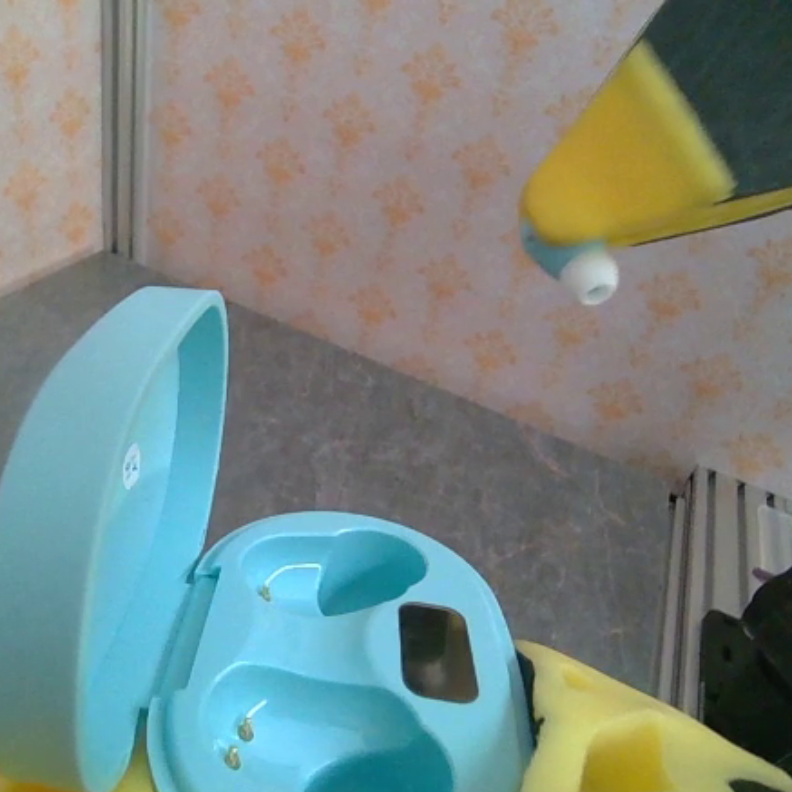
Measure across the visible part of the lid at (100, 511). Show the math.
Real size ~ 4.7 cm
Edge pixels: (34, 780), (156, 289)
Size in pixels = sqrt((156 - 34)**2 + (780 - 289)**2) = 506 px
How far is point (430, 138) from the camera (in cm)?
69.3
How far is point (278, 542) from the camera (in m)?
0.097
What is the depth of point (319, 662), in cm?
7.7
